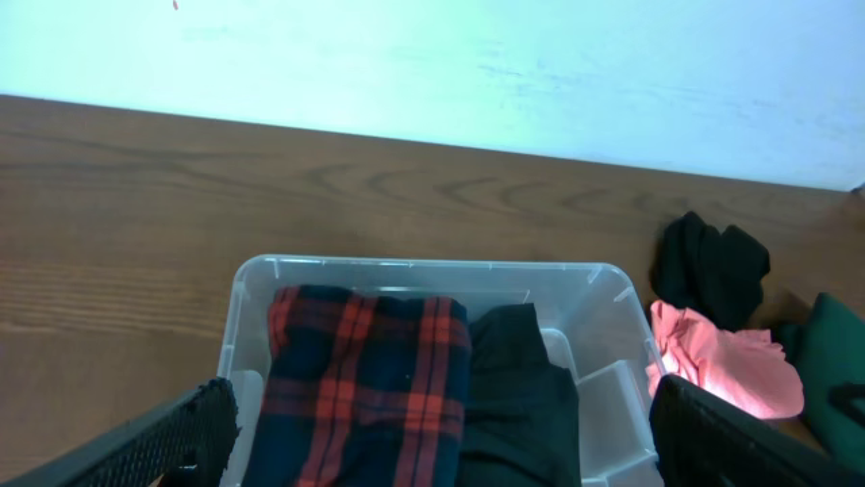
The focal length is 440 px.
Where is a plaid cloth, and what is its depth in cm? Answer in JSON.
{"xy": [358, 426], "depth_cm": 33.9}
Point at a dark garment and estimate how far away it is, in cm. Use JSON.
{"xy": [521, 437], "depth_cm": 42.3}
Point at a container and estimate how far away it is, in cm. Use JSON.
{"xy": [596, 332], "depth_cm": 48.8}
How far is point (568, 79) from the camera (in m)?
0.642
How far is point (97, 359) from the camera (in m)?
0.438
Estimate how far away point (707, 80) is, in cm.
65.7
